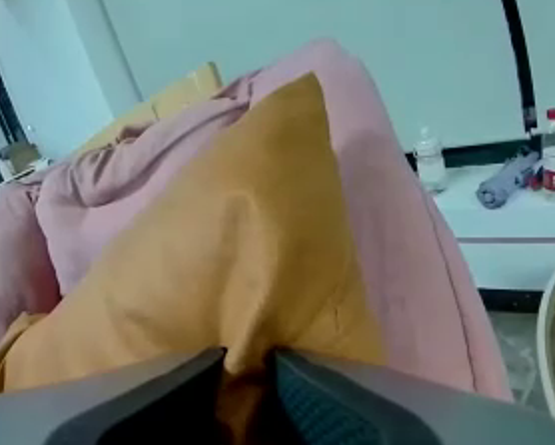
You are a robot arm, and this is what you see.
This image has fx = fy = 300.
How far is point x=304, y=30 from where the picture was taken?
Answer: roughly 93.0 centimeters
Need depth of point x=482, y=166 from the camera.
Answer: roughly 88.1 centimeters
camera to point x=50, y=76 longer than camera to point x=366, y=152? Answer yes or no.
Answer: yes
